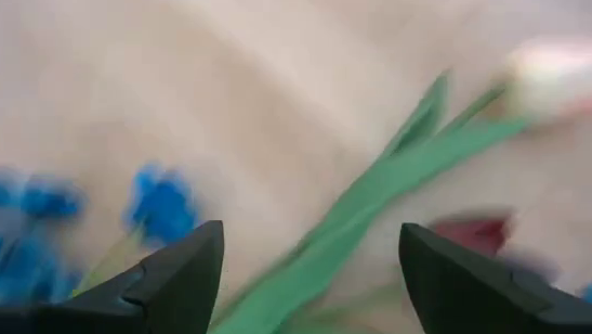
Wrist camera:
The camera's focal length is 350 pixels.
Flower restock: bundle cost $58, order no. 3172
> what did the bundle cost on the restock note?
The bundle cost $58.
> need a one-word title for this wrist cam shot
Flowers
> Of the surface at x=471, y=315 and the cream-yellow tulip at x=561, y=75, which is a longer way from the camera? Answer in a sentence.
The cream-yellow tulip at x=561, y=75 is deeper.
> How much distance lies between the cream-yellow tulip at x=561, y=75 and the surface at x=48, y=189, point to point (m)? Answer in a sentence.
I'd say 0.24 m.
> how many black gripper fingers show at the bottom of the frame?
Two fingers
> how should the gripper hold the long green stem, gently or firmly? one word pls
Gently
